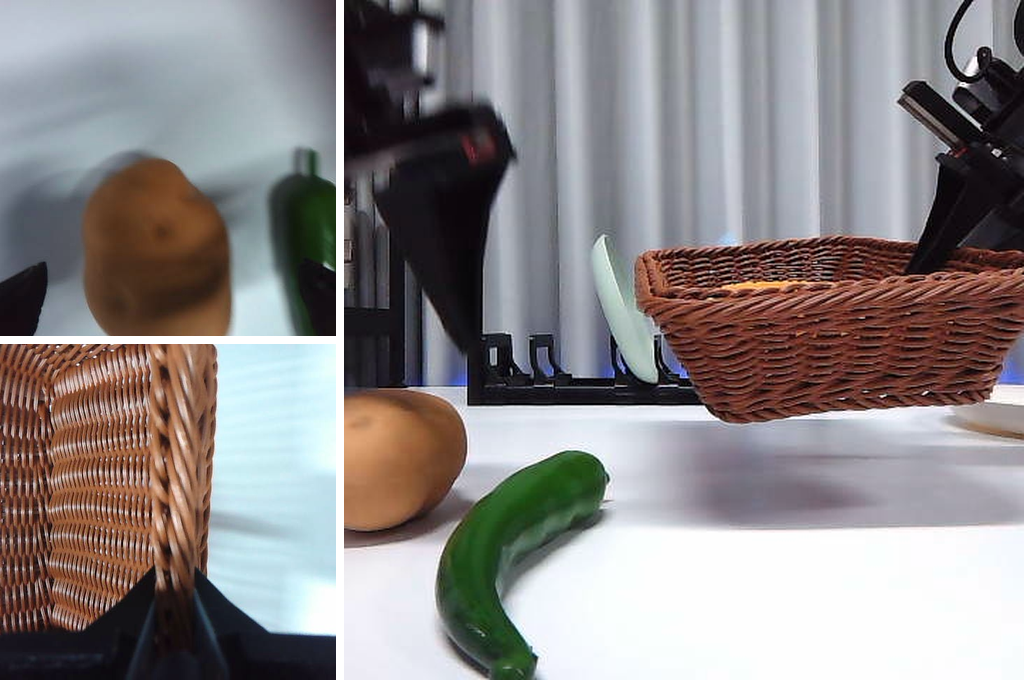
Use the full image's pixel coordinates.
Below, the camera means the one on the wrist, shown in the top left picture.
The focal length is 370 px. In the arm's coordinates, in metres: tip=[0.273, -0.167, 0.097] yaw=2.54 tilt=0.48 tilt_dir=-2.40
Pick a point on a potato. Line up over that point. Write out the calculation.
Potato: at (156, 260)
Going straight down, the gripper lands at: (168, 268)
Offset right in the image ~ -0.005 m
Offset up in the image ~ 0.004 m
Image right, in the arm's axes = (cos(yaw), sin(yaw)) = (cos(2.54), sin(2.54)) = (-0.824, 0.566)
Image up, in the arm's axes = (-sin(yaw), cos(yaw)) = (-0.566, -0.824)
Move = offset right * image right + offset up * image up = -0.005 * (-0.824, 0.566) + 0.004 * (-0.566, -0.824) = (0.002, -0.006) m
Goal = tip + move = (0.273, -0.167) + (0.002, -0.006) = (0.275, -0.173) m
Length of the move = sqrt(0.002**2 + (-0.006)**2) = 0.006 m
Lined up before moving (within 0.02 m)? 0.006 < 0.02, so yes
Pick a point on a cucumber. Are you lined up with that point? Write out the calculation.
Cucumber: at (319, 237)
Going straight down, the gripper lands at: (168, 268)
Offset right in the image ~ 0.081 m
Offset up in the image ~ 0.012 m
Image right, in the arm's axes = (cos(yaw), sin(yaw)) = (cos(2.54), sin(2.54)) = (-0.824, 0.566)
Image up, in the arm's axes = (-sin(yaw), cos(yaw)) = (-0.566, -0.824)
Move = offset right * image right + offset up * image up = 0.081 * (-0.824, 0.566) + 0.012 * (-0.566, -0.824) = (-0.074, 0.036) m
Goal = tip + move = (0.273, -0.167) + (-0.074, 0.036) = (0.199, -0.131) m
Length of the move = sqrt((-0.074)**2 + 0.036**2) = 0.082 m
Lined up (within 0.02 m)? 0.082 >= 0.02, so no
